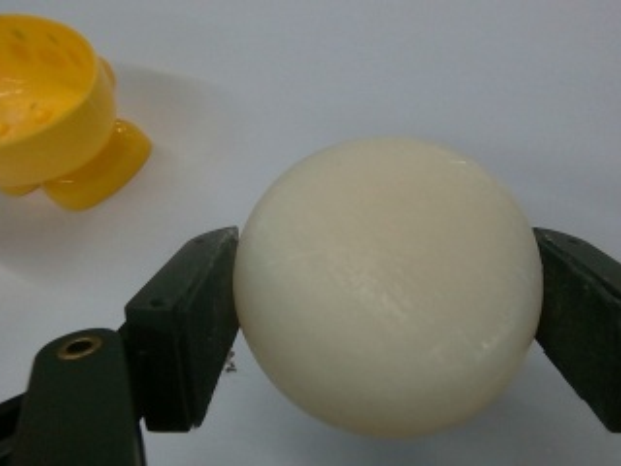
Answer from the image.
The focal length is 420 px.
closer to viewer the ball located at 385,286 vs the bowl located at 20,103: the ball
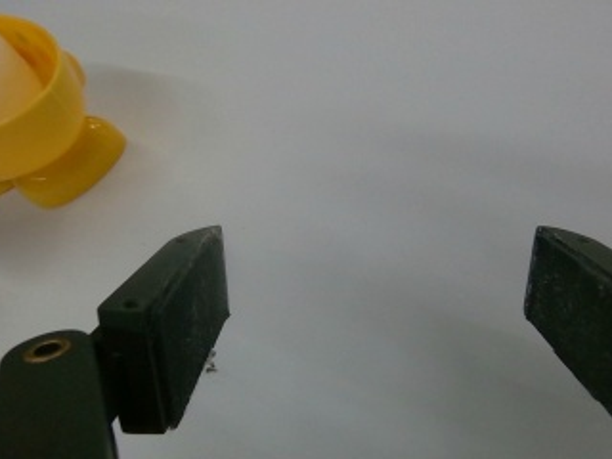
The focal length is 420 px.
closer to viewer the spot at pixel 35,276 vs the spot at pixel 155,289: the spot at pixel 155,289
